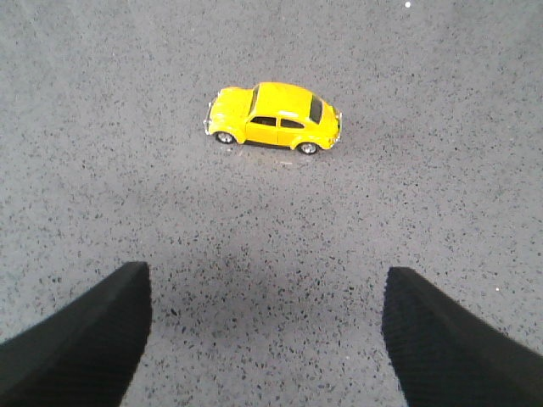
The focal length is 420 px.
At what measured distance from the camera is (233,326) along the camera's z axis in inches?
10.68

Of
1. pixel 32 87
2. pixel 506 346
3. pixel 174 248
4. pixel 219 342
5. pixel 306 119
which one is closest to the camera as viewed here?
pixel 506 346

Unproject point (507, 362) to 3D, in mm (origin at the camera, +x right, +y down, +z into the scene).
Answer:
(39, 28, 70)

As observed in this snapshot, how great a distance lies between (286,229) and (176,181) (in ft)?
0.316

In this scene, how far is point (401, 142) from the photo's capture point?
352mm

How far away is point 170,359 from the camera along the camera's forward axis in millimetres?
261

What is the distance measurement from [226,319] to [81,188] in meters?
0.155

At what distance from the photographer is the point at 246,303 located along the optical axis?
27.9 cm

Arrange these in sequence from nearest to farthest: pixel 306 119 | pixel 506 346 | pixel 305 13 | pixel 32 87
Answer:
pixel 506 346 < pixel 306 119 < pixel 32 87 < pixel 305 13

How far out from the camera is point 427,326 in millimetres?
89

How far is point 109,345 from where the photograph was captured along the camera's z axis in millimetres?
92

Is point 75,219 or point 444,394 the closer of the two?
point 444,394

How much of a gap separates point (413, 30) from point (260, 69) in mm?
165

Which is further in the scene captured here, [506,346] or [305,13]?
[305,13]

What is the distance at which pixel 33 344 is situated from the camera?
74mm

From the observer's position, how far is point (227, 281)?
287mm

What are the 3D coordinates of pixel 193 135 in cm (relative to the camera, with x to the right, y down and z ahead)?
(-6.4, -5.0, 35.6)

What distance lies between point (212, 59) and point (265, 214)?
0.580ft

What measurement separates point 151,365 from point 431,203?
0.229m

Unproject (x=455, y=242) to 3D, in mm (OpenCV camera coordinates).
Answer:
(135, 35, 304)

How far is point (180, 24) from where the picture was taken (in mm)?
429

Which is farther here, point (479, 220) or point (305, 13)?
point (305, 13)

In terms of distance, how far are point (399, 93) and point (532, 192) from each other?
13.5cm
